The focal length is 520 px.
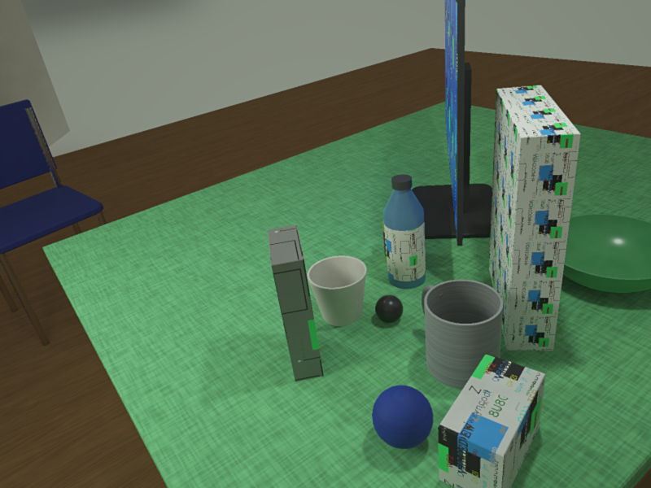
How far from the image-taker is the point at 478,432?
48.5 centimetres

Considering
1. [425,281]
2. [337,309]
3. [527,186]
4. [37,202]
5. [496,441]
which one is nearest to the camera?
[496,441]

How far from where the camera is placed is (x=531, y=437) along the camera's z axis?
55.4 centimetres

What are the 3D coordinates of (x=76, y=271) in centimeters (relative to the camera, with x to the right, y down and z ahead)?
(-48.6, 5.3, 101.5)

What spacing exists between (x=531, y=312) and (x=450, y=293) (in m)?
0.101

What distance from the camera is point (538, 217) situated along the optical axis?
58.2 centimetres

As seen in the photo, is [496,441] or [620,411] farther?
[620,411]

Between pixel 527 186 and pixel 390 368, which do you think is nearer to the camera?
pixel 527 186

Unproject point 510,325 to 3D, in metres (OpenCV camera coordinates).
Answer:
(0.237, 0.105, 0.663)

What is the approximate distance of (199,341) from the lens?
0.781m

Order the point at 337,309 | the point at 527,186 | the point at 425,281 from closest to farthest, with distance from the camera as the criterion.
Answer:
1. the point at 527,186
2. the point at 337,309
3. the point at 425,281

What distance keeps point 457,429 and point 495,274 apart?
1.115ft

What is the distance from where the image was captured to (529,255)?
60.9cm

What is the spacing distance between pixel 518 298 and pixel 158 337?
1.728 ft

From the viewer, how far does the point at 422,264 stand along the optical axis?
2.692ft

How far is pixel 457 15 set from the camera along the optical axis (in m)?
0.621

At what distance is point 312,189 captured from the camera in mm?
1216

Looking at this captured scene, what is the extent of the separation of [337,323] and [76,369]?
1.550 m

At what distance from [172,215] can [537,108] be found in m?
0.833

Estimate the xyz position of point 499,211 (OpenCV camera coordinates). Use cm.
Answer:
(23.9, -4.5, 71.4)

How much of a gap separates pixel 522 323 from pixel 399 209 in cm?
23.4

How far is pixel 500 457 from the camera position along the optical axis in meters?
0.464
